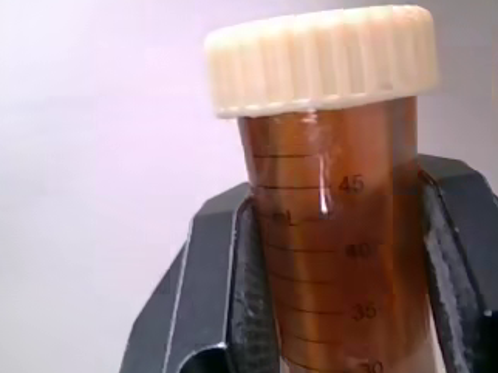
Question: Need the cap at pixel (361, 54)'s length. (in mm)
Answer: 30

